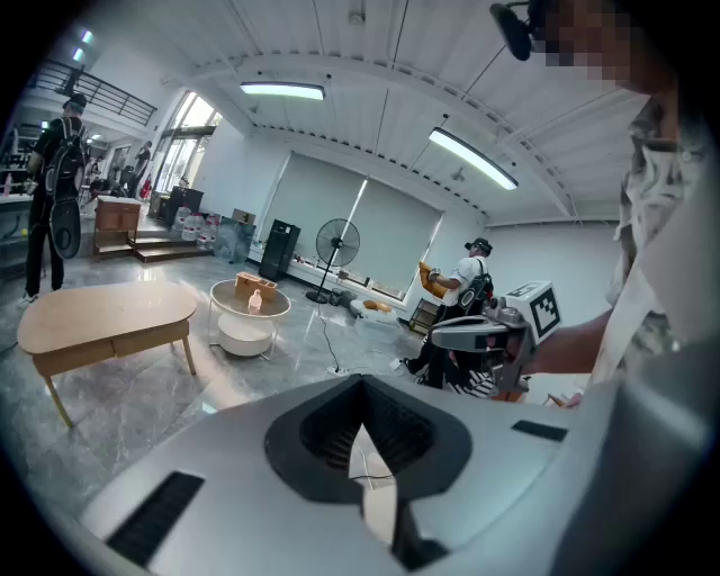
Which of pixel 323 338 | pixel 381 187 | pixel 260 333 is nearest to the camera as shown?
pixel 260 333

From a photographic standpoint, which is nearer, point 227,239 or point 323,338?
point 323,338

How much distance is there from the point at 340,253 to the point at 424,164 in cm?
229.9

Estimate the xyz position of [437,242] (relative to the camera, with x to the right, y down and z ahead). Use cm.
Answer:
(167.7, -101.9, 351.6)

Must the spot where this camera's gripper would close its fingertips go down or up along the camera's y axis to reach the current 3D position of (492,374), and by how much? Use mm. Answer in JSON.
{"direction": "down", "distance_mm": 76}

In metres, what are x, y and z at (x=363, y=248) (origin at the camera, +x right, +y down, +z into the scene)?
(0.051, -0.879, 3.639)

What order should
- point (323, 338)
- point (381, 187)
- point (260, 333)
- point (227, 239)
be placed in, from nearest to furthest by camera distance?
point (260, 333), point (323, 338), point (227, 239), point (381, 187)

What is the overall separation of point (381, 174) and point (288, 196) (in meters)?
2.127

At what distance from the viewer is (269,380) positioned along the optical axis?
1.091 meters

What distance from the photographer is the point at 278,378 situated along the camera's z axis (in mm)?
1149

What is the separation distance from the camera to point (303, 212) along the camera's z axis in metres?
3.486

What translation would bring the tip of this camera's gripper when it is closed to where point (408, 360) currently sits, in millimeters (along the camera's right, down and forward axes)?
(621, 912, 1997)

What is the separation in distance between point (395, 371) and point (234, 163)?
539.9 cm

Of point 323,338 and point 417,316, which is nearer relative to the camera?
point 323,338

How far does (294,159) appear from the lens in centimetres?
323.5

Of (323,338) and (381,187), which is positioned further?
(381,187)

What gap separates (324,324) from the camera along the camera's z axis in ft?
7.635

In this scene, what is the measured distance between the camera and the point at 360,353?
6.503 ft

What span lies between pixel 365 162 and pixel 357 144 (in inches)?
15.90

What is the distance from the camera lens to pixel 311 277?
3.606 meters

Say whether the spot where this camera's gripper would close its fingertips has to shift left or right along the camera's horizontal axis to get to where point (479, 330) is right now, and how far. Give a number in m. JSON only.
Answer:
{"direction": "right", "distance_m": 0.146}

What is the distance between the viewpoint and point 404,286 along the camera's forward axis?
12.476 ft

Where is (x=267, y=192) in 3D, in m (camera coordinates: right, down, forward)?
(-2.094, -2.118, 3.186)

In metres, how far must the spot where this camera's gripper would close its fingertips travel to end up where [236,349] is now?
1.426

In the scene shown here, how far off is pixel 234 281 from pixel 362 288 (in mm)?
2700

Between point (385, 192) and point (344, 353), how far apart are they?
10.877 ft

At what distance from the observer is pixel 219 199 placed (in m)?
3.116
